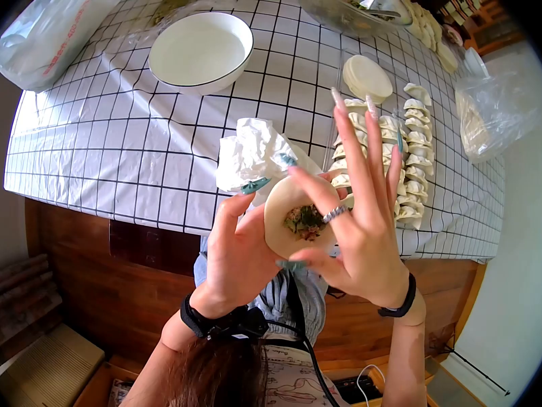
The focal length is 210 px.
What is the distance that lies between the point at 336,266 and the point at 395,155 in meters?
0.097

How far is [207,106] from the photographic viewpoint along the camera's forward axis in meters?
0.251

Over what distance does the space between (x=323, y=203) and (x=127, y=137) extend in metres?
0.277

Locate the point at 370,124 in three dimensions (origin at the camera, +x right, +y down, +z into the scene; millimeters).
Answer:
(73, -58, 131)

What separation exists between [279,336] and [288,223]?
261 millimetres

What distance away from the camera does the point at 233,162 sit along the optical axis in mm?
231

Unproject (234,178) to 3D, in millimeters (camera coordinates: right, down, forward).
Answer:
(-40, -28, 227)

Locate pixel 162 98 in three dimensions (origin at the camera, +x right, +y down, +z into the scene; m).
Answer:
(-0.153, -0.154, 0.241)

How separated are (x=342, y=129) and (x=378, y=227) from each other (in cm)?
7.3

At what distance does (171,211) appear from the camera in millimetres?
254

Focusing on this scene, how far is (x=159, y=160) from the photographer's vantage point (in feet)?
0.811

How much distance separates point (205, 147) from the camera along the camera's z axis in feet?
0.832

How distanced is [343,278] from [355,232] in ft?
0.129

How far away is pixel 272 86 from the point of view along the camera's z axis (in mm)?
261

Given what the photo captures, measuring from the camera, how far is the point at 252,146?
237 millimetres

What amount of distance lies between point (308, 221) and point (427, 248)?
1.032 feet

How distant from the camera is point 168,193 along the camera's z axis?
0.828ft

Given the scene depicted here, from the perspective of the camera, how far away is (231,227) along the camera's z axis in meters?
0.148
